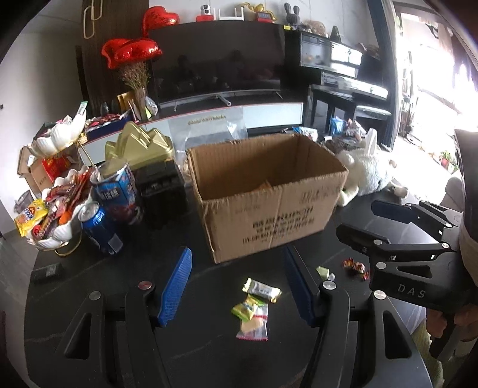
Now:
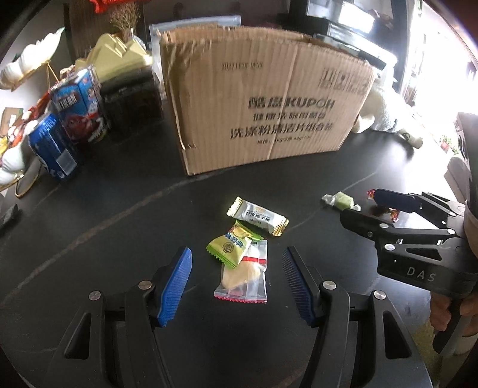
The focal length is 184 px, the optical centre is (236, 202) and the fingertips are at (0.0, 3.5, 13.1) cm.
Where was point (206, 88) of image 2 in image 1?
[226, 223]
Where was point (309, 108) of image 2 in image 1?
[294, 216]
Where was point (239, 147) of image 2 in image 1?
[248, 246]
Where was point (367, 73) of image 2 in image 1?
[338, 179]
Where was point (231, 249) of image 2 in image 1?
[246, 311]
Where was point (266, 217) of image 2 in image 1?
[266, 291]
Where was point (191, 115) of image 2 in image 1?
[218, 236]
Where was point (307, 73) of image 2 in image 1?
[290, 200]
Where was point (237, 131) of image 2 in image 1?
[246, 239]
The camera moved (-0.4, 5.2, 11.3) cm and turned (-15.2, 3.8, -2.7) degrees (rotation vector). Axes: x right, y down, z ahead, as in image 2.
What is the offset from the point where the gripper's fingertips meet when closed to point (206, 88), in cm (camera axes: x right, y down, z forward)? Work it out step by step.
In image 1: (226, 223)
Lens distortion: too large to triangulate
Depth by eye ≈ 12.1 cm
Right of the camera ≈ -2.3 cm
Down from the camera ≈ -8.9 cm
Offset = (right, down, depth) - fingertips = (-2.3, -8.9, 12.1) - (0.0, 3.5, 13.1) = (-2.3, -12.4, -1.0) cm
Between the fingers? no
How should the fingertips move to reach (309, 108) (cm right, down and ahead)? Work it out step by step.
In image 1: (294, 216)
Lens distortion: too large to triangulate
Depth by eye ≈ 16.4 cm
Right of the camera ≈ 7.7 cm
Down from the camera ≈ -10.0 cm
Offset = (right, down, depth) - fingertips = (7.7, -10.0, 16.4) - (0.0, 3.5, 13.1) = (7.7, -13.5, 3.3) cm
Between the fingers? no
